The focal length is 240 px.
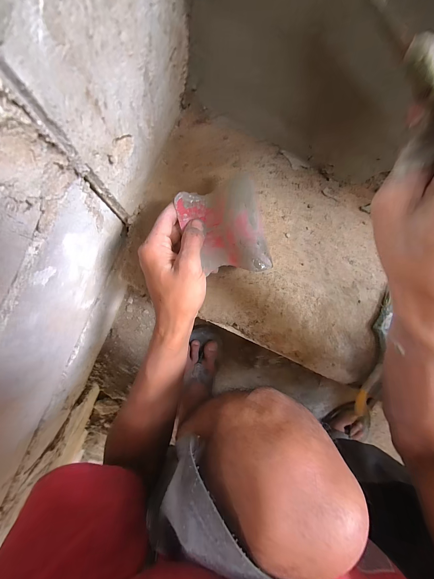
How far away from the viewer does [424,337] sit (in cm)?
18.0

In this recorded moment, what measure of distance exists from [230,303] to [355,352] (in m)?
0.223

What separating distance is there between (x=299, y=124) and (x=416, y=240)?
0.800 ft

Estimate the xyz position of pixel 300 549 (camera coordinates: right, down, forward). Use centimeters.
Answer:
(5.5, 17.1, 15.8)

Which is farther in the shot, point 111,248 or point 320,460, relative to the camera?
point 111,248

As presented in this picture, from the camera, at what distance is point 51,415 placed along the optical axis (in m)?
0.409

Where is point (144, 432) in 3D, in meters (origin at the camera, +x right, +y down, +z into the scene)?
(-0.094, 0.185, 0.310)

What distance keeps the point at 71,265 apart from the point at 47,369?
16.1 centimetres

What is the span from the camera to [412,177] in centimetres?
14.2

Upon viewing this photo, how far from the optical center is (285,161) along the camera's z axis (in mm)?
353

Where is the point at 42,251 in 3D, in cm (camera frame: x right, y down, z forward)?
(-14.4, -3.1, 19.8)

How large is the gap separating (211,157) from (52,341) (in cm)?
32.0

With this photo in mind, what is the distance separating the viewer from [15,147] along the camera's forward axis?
0.139m

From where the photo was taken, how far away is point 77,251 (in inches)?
10.01

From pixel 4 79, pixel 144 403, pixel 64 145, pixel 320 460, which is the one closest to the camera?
pixel 4 79

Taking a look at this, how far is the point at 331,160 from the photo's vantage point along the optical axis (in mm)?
337

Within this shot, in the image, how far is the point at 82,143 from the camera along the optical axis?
0.169 metres

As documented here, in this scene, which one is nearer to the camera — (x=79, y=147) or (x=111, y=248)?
(x=79, y=147)

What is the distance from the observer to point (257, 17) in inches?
8.53

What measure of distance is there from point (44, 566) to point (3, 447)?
0.524 feet

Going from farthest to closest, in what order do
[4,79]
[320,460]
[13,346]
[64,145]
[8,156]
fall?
[13,346]
[320,460]
[64,145]
[8,156]
[4,79]

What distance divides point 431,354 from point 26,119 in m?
0.313

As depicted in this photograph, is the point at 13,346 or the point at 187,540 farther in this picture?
the point at 13,346
